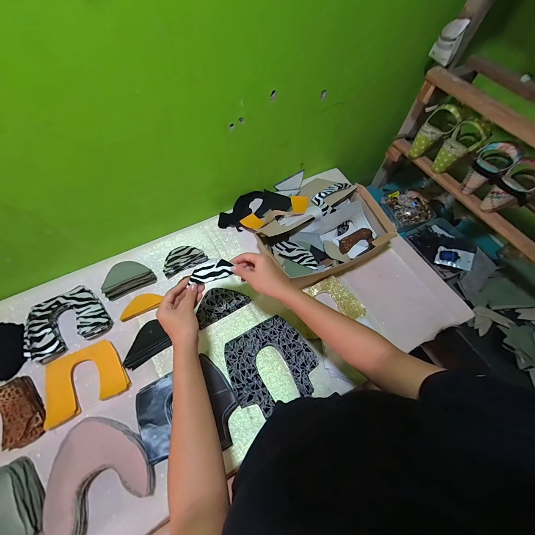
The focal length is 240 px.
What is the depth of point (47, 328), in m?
0.542
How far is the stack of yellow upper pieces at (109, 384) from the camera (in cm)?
51.6
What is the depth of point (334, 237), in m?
0.632
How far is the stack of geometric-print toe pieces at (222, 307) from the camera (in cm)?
62.7
